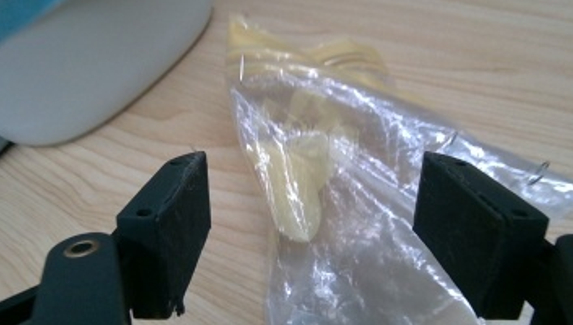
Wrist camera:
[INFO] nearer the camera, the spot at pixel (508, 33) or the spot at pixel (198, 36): the spot at pixel (508, 33)
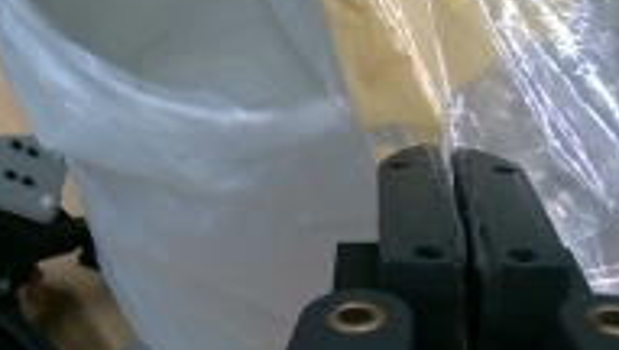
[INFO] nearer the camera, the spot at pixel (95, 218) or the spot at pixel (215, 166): the spot at pixel (215, 166)
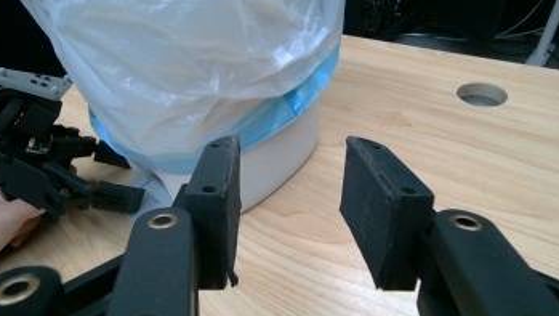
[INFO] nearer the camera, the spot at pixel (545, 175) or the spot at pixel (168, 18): the spot at pixel (168, 18)
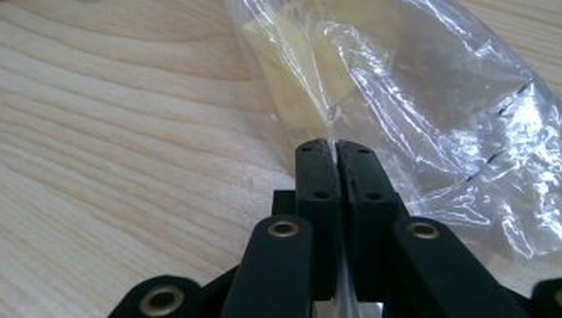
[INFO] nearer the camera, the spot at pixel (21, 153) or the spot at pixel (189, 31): the spot at pixel (21, 153)
